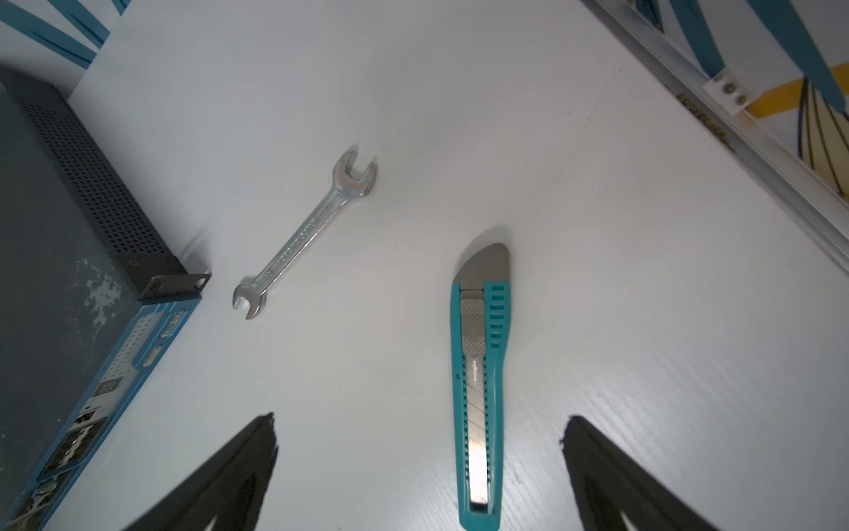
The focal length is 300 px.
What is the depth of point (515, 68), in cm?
17.9
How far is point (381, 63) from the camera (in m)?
0.204
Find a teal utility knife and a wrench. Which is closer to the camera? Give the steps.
Teal utility knife: at (482, 281), depth: about 17.0 cm
Wrench: at (352, 183), depth: about 20.4 cm
Comparison: 17.0 < 20.4
Closer to the camera: teal utility knife
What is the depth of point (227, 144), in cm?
24.4
